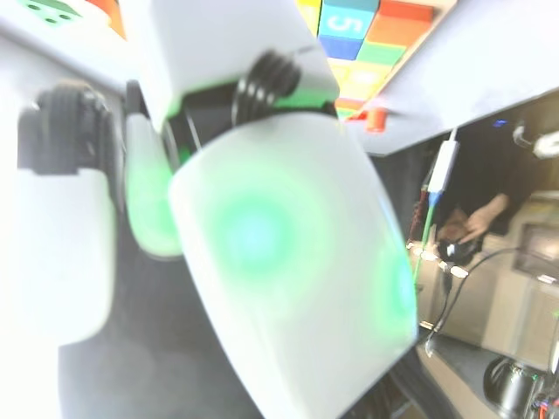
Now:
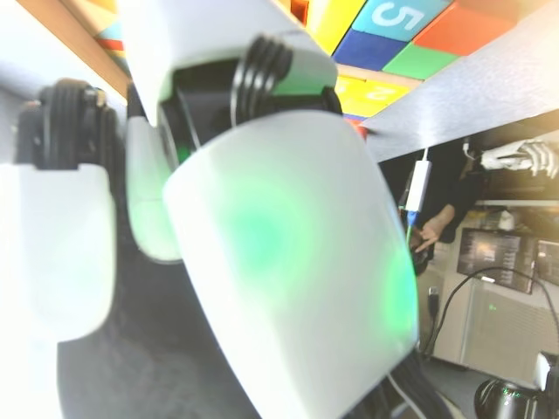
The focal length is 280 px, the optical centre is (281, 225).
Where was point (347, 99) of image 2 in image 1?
[341, 83]
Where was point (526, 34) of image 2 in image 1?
[490, 21]
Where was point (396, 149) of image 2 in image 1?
[422, 130]
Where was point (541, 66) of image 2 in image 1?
[521, 47]
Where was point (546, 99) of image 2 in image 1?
[544, 77]
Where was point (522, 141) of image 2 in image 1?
out of view
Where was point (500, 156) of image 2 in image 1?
[557, 140]
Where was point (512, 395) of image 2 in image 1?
[519, 374]
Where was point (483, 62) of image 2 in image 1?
[464, 46]
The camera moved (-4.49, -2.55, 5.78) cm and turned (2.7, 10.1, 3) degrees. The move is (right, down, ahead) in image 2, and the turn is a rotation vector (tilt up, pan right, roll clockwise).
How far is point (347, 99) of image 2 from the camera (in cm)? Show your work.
In image 1: (341, 83)
Lens distortion: small
Without the rotation = (341, 83) rotated by (-2.7, -10.1, -3) degrees = (283, 100)
Parallax in x = 283 - 347 = -64 px
Pixels from centre = 283 - 281 = 2 px
Depth = (focal length × move right - pixels from centre × move ahead) / parallax = (280 × (-4.49) - 2 × 5.78) / (-64) = (-1257.2 - 11.56) / (-64) = -1268.76 / (-64) = 19.8 cm
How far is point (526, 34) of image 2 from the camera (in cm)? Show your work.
In image 1: (490, 21)
Lens distortion: too large to triangulate
Depth ≈ 16.1 cm
